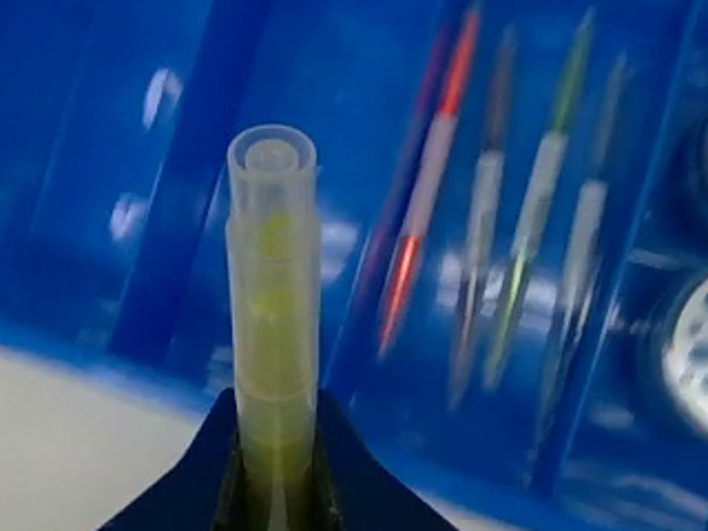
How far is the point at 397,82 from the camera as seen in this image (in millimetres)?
365

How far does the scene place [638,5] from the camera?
1.079ft

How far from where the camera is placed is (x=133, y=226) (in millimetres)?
378

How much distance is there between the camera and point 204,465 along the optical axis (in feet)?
0.34

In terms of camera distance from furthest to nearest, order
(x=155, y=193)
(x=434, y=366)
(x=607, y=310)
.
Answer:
(x=434, y=366) → (x=155, y=193) → (x=607, y=310)

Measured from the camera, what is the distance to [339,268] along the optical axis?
36.1cm

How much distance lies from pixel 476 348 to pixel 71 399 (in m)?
0.18

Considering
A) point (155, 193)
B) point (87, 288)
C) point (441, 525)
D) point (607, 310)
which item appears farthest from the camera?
point (87, 288)

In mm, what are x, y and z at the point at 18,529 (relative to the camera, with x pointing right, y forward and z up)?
(-151, 377, -119)

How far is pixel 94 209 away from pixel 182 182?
63mm

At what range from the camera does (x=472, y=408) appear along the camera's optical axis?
0.34 m

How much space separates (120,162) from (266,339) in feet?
1.00

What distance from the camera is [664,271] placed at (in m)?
0.33

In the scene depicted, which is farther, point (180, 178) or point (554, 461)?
point (180, 178)

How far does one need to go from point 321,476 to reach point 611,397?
0.25m

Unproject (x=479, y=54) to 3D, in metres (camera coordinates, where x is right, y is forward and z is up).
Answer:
(0.050, 0.356, 0.085)

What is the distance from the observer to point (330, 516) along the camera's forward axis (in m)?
0.09

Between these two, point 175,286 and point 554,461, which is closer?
point 554,461

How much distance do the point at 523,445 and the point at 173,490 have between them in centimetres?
26.0

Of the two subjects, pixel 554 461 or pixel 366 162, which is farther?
pixel 366 162

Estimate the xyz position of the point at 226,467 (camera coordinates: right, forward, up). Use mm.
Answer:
(-15, 102, -24)

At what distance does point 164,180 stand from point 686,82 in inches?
7.78

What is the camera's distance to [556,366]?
0.34m
